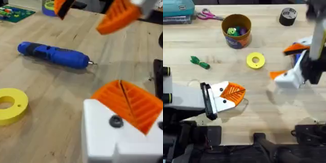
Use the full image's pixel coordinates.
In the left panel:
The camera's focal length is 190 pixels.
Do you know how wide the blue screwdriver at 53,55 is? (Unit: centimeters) Roughly 4.3 cm.
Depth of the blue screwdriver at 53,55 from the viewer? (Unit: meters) Roughly 0.499 m.
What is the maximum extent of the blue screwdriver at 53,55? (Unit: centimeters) Roughly 21.7 cm.
